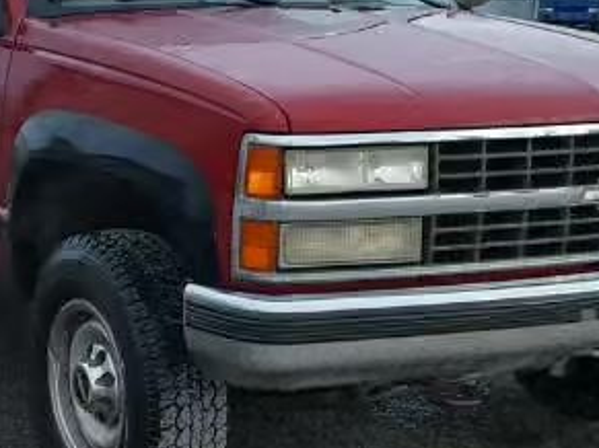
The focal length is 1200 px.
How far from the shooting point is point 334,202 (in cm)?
291

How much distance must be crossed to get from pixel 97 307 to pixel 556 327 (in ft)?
4.03

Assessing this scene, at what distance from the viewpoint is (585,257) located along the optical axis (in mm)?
3266

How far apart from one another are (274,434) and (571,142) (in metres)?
1.67

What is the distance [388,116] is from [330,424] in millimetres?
1753

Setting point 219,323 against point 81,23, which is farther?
point 81,23

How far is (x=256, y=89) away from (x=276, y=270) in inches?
17.6

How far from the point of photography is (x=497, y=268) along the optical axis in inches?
123

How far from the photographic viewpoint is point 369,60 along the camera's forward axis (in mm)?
3264

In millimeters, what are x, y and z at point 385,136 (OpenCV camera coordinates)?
(208, -212, 2917)

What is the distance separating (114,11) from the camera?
3813mm

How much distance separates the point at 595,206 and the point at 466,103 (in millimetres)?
488

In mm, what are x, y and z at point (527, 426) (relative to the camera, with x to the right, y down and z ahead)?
(830, 737, 4466)

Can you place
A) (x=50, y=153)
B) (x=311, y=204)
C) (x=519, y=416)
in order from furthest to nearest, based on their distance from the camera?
(x=519, y=416) → (x=50, y=153) → (x=311, y=204)

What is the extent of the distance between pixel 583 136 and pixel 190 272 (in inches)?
42.5

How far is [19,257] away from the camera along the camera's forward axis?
12.7ft

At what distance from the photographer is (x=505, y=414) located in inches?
181

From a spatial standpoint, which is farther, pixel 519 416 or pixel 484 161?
pixel 519 416

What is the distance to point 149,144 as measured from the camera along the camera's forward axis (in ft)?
10.3

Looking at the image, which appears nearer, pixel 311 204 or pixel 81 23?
pixel 311 204

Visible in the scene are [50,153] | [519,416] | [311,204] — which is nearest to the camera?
[311,204]

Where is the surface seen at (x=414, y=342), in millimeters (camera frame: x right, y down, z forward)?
(281, 289, 2976)

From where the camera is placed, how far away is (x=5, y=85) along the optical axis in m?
3.78
